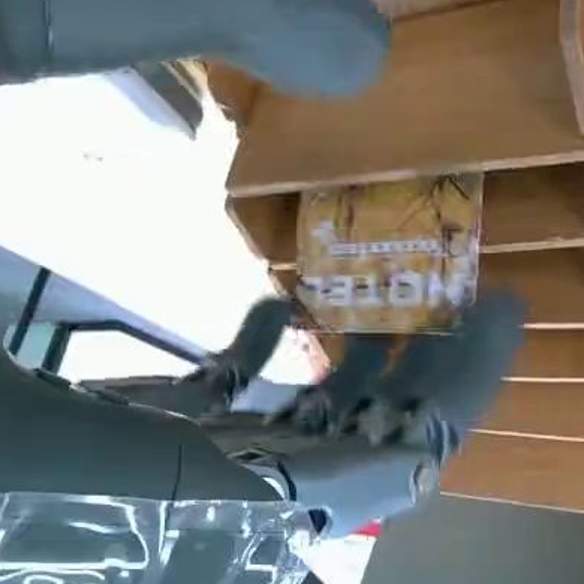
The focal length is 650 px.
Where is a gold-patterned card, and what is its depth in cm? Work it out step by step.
Location: (387, 235)
Edge pixels: (389, 183), (389, 331)
Apparent size = 331 − 183 = 148 px
Actual size ≈ 3.5 cm
Distance from the camera = focal length × actual size / apparent size = 650 × 3.5 / 148 = 15.4 cm
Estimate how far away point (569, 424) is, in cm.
20.0
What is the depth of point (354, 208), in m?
0.16
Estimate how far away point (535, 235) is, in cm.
15.2
